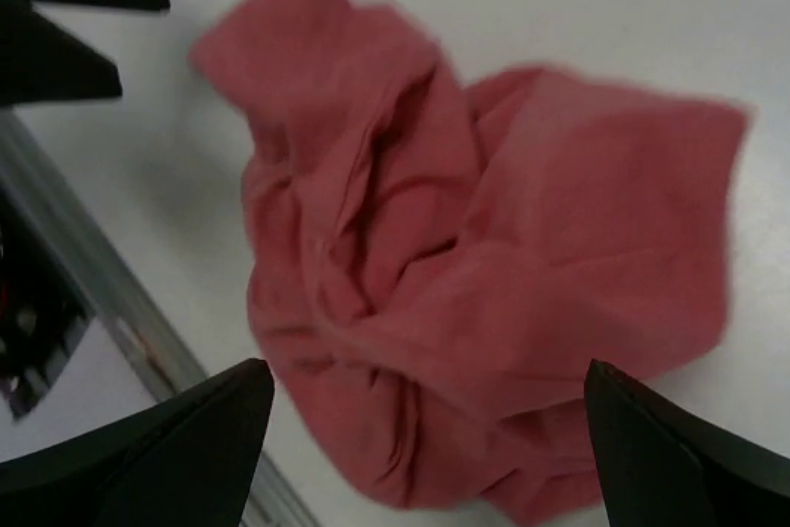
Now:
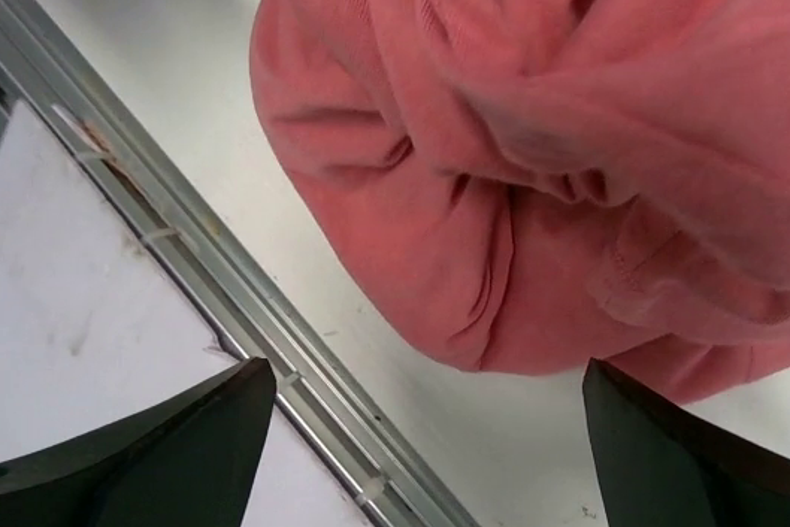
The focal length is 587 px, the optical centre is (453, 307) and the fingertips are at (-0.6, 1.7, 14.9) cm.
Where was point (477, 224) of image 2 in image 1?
[387, 400]
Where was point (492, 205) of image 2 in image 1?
[397, 388]
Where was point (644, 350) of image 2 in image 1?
[502, 482]
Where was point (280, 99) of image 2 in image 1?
[264, 324]
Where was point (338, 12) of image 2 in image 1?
[287, 280]
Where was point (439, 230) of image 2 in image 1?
[364, 405]
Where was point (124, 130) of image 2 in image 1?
[164, 337]
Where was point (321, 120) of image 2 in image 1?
[288, 335]
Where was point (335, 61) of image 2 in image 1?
[291, 305]
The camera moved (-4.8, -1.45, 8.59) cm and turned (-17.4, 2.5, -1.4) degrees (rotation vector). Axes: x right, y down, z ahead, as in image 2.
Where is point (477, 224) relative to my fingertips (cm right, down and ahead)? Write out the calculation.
In image 1: (387, 400)
Lens distortion: small
With the camera's turn undone = (387, 400) rotated by (17.4, -2.5, 1.4) degrees = (361, 218)
Parallax in x = 361 - 477 = -116 px
Pixels from centre = 361 - 453 = -92 px
Depth = (focal length × move right - pixels from centre × move ahead) / parallax = (587 × (-4.8) - (-92) × 8.59) / (-116) = (-2817.6 - (-790.28)) / (-116) = -2027.32 / (-116) = 17.5 cm
Right of the camera = (x - centre x) × depth / focal length = (477 - 453) × 17.5 / 587 = 0.7 cm
Down from the camera = (y - centre y) × depth / focal length = (224 - 307) × 17.5 / 587 = -2.5 cm
From the fingertips = (right, down, depth) - fingertips = (0.7, -2.5, 17.5) - (-0.6, 1.7, 14.9) = (1.3, -4.2, 2.6) cm
Between the fingers? no
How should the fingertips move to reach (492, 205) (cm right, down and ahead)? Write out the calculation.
In image 1: (397, 388)
Lens distortion: small
With the camera's turn undone = (397, 388) rotated by (17.4, -2.5, 1.4) degrees = (371, 207)
Parallax in x = 371 - 492 = -121 px
Pixels from centre = 371 - 453 = -82 px
Depth = (focal length × move right - pixels from centre × move ahead) / parallax = (587 × (-4.8) - (-82) × 8.59) / (-121) = (-2817.6 - (-704.38)) / (-121) = -2113.22 / (-121) = 17.5 cm
Right of the camera = (x - centre x) × depth / focal length = (492 - 453) × 17.5 / 587 = 1.2 cm
Down from the camera = (y - centre y) × depth / focal length = (205 - 307) × 17.5 / 587 = -3.0 cm
From the fingertips = (right, down, depth) - fingertips = (1.2, -3.0, 17.5) - (-0.6, 1.7, 14.9) = (1.8, -4.7, 2.6) cm
Between the fingers? no
